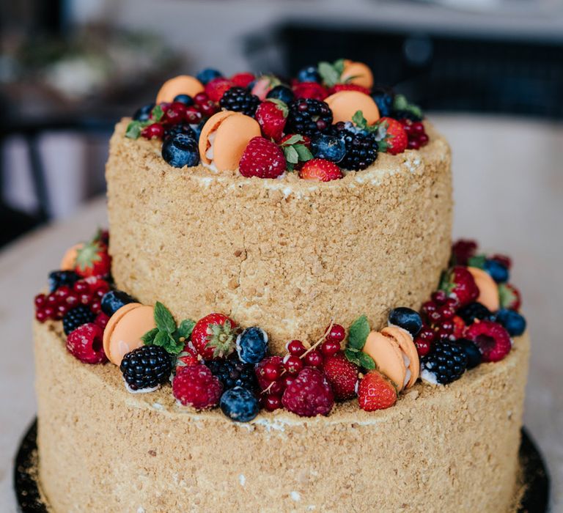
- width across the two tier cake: 23 cm.
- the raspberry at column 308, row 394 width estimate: 2 cm.
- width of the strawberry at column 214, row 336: 2 cm.
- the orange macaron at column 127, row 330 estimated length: 3 cm.
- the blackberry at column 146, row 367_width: 2 cm.
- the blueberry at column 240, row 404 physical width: 2 cm.
